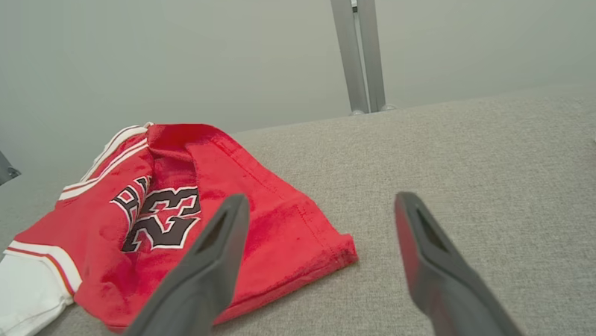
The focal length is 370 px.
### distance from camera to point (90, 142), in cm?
Approx. 94.8 cm

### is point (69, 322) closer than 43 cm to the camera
Yes

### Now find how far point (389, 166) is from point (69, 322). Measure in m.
Approx. 0.299 m

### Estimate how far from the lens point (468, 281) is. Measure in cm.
Approx. 7.5 cm

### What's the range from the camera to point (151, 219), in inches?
Approx. 13.8 in

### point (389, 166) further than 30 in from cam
No

